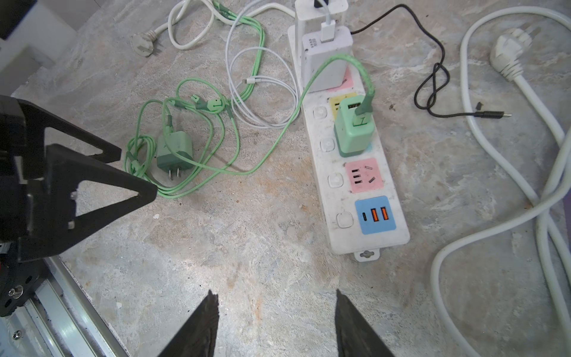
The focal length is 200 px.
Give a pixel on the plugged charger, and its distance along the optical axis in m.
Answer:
(354, 132), 0.187 m

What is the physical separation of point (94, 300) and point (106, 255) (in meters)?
0.053

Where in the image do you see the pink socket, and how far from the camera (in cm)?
(365,176), 22.1 cm

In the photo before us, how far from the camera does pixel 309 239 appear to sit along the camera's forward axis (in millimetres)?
243

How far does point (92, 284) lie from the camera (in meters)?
0.270

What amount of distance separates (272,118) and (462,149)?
0.242 m

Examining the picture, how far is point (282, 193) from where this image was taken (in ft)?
0.859

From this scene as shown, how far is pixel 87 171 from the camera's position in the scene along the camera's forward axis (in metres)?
0.134

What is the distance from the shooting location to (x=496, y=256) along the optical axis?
0.693ft

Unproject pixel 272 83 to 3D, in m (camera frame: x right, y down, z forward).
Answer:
(-0.004, -0.156, 0.308)

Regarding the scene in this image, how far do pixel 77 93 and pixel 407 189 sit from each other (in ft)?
1.832

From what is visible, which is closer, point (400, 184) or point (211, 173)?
point (400, 184)

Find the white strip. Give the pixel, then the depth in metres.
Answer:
(319, 164), 0.233 metres

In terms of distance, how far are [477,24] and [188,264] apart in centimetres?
49.0

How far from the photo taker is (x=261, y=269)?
24.2cm

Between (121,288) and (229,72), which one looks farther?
(229,72)

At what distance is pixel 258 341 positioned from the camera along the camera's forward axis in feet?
0.734

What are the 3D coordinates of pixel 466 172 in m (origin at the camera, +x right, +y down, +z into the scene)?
(0.226, -0.022, 0.236)

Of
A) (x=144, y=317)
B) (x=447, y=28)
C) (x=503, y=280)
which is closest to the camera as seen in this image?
(x=503, y=280)

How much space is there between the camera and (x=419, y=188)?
9.41 inches
